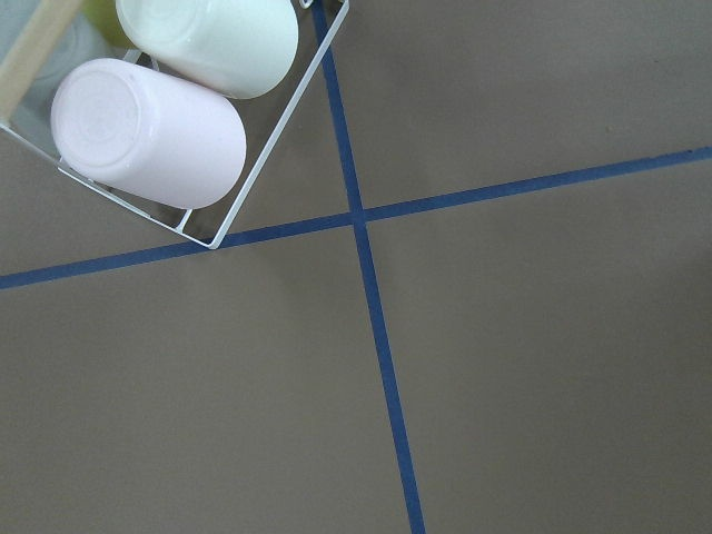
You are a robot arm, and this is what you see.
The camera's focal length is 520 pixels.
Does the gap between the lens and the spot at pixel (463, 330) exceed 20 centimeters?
Yes

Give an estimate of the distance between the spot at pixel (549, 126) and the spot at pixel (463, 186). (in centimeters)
8.5

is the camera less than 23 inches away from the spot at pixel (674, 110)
Yes

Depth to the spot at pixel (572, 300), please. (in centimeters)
39.4

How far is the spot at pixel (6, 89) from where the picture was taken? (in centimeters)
22.6

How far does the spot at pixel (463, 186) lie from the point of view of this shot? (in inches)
15.9

